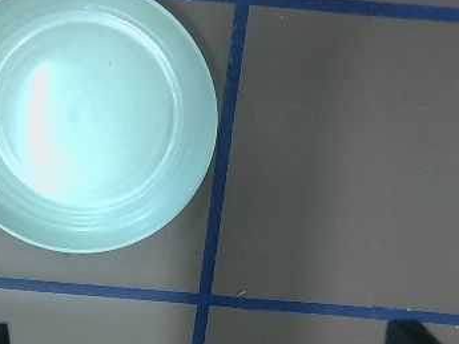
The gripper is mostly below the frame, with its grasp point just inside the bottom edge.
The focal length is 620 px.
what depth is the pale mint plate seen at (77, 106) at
45.5 cm

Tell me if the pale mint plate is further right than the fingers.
no

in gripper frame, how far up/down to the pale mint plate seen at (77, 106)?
up 3.3 cm

